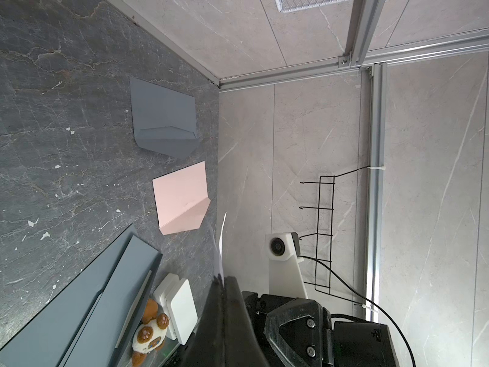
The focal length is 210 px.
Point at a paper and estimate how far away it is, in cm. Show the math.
Location: (180, 190)
Edge pixels: (178, 170), (187, 230)
Size in the image = √((187 − 178)² + (230 − 170)²) = 61 px
Real size ≈ 15.7 cm
Depth = focal length × real size ÷ size in the image = 210 × 15.7 ÷ 61 = 54.0 cm
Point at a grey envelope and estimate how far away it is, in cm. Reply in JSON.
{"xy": [162, 109], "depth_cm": 47.3}
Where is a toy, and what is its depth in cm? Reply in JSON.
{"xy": [150, 333], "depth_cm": 40.9}
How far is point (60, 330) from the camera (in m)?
0.301
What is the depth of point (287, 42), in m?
0.525
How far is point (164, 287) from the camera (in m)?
0.477
